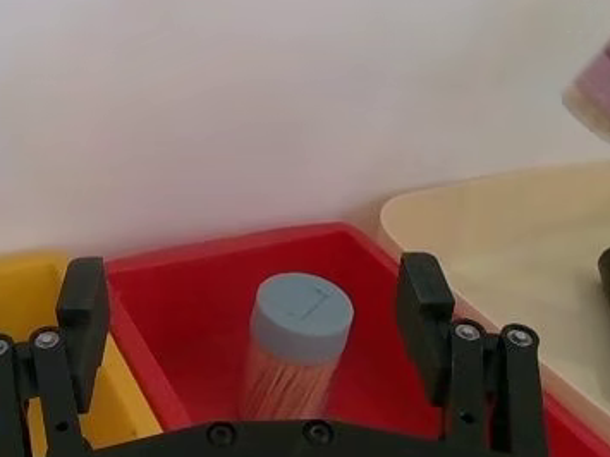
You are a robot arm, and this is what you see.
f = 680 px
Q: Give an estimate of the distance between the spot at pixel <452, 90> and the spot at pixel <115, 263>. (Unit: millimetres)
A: 260 mm.
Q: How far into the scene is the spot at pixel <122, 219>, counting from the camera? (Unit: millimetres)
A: 381 mm.
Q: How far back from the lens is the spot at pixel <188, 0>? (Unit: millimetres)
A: 333 mm.
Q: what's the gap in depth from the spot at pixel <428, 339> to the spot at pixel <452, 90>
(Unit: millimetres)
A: 319 mm.
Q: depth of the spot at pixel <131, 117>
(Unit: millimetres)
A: 345 mm.
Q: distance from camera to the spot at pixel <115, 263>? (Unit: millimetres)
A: 386 mm.
